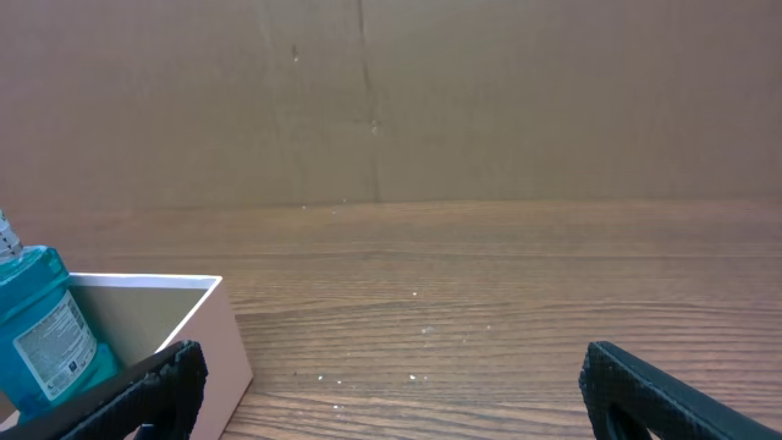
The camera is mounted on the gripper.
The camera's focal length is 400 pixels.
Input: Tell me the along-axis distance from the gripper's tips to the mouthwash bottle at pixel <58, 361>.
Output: 13.8 cm.
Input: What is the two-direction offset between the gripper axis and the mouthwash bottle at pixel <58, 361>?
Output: 23.5 cm to the left and 13.7 cm down.
